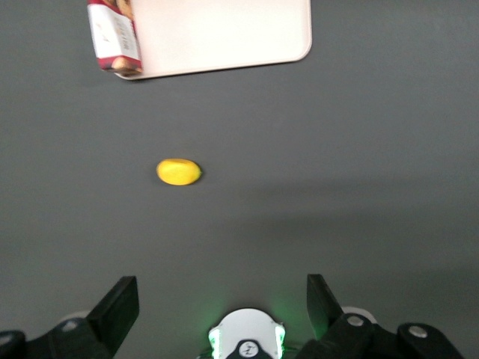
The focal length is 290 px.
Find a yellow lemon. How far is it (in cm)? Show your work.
Pixel: (174, 171)
Opposite edges: (156, 172), (200, 172)
Apparent size = 200 − 156 = 44 px
True size ≈ 8.8 cm
Distance = focal length × true size ÷ apparent size = 290 × 8.8 ÷ 44 = 58.0 cm
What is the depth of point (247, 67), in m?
0.55
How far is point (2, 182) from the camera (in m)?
0.60
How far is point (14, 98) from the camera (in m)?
0.56
